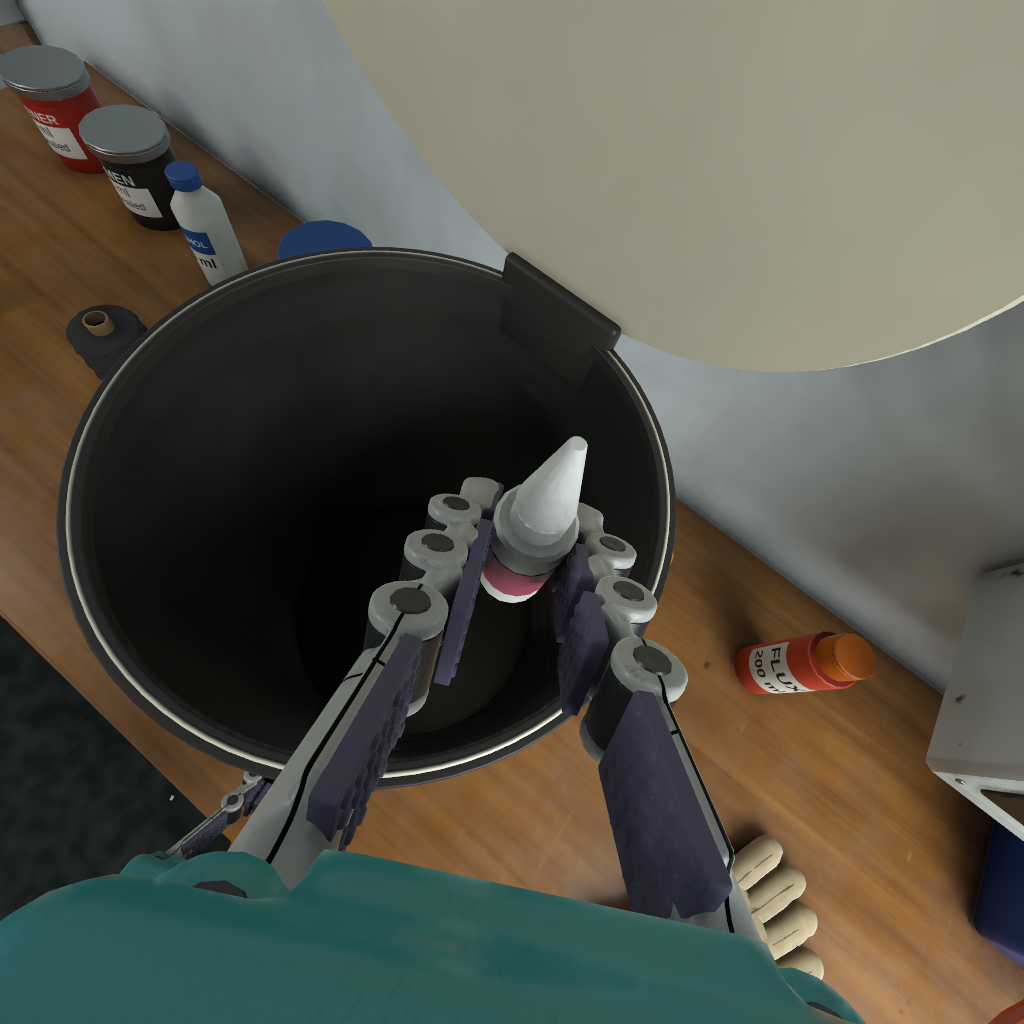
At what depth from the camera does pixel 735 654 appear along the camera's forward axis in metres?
0.558

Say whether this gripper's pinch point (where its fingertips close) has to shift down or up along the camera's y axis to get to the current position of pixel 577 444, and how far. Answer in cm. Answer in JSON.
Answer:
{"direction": "up", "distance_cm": 2.4}

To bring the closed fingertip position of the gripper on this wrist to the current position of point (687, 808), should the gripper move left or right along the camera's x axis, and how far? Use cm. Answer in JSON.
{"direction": "right", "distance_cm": 2.1}

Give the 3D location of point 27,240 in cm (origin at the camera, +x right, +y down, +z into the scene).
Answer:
(-62.8, -35.2, 62.3)

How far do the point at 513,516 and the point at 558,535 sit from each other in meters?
0.013

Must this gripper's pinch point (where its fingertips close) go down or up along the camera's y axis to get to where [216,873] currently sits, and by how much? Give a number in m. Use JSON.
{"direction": "down", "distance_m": 0.024}

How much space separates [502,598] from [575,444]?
8.6cm

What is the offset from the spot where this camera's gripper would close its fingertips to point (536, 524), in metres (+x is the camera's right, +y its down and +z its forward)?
(0.002, -0.008, -0.033)

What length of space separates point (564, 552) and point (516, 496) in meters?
0.022

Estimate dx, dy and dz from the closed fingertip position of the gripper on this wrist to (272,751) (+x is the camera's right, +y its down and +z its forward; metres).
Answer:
(-0.082, 0.067, 0.007)

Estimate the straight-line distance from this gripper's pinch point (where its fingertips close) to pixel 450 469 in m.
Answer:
0.319

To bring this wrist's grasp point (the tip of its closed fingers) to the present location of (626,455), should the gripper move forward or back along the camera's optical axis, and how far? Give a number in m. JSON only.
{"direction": "forward", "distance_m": 0.107}

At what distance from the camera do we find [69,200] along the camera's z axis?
659 millimetres

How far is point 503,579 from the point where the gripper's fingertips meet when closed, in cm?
1.2

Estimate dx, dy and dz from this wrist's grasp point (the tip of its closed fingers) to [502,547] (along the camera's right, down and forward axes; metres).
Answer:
(-0.007, -0.001, -0.019)

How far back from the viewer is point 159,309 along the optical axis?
0.614 meters

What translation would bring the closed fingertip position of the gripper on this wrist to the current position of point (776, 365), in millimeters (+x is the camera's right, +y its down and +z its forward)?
(96, -66, 33)

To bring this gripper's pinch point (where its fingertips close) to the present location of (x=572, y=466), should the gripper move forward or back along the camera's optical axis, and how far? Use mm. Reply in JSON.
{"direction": "back", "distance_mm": 51}

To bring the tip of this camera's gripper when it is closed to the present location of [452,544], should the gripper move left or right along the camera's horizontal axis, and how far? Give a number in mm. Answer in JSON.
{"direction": "left", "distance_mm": 18}

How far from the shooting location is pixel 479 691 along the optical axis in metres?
0.473
